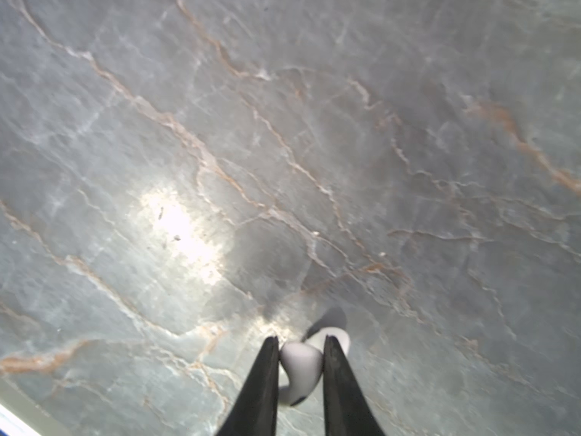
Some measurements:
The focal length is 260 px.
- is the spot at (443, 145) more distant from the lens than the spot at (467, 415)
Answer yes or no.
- No
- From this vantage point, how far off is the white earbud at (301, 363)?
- 99 mm
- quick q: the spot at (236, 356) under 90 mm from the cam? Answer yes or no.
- No
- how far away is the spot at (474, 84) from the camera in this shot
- 111 mm
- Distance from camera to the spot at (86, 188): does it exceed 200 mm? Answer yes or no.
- No
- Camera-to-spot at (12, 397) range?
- 124 mm
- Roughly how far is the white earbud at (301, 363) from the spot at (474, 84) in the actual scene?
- 134 mm
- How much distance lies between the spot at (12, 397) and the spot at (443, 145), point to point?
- 225 mm
